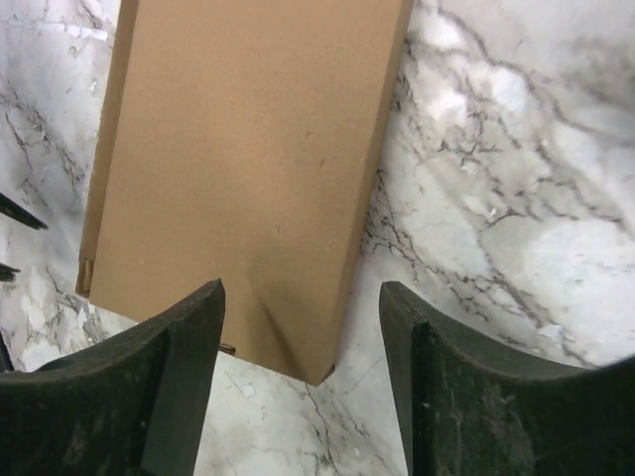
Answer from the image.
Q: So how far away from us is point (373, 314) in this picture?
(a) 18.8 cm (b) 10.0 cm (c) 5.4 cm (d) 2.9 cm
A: a
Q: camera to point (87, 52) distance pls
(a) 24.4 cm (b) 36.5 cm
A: a
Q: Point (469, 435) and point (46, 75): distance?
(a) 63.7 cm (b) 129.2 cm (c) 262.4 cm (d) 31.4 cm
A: d
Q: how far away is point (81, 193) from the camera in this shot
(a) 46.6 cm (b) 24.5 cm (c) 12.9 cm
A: b
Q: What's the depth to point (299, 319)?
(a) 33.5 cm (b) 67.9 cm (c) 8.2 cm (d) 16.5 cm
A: d
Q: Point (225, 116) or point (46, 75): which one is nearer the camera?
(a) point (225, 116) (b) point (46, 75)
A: a
